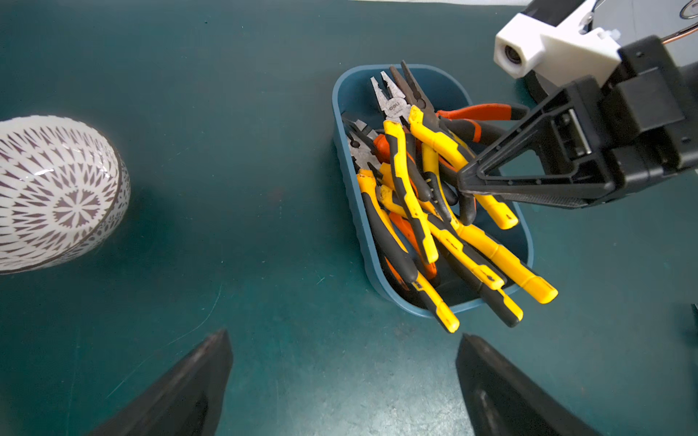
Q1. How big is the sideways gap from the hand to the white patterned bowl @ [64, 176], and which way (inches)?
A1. 9.7 in to the left

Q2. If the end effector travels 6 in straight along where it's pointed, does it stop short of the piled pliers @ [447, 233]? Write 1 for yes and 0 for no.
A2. 0

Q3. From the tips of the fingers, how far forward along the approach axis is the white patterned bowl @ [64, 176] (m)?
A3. 0.142 m

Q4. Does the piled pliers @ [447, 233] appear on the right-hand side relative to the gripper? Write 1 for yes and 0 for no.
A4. 1

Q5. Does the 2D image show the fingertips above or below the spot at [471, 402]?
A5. above

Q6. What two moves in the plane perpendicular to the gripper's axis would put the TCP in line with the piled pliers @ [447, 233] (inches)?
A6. 3.4 in to the right and 0.9 in down

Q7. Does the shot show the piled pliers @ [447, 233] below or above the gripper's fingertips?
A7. above

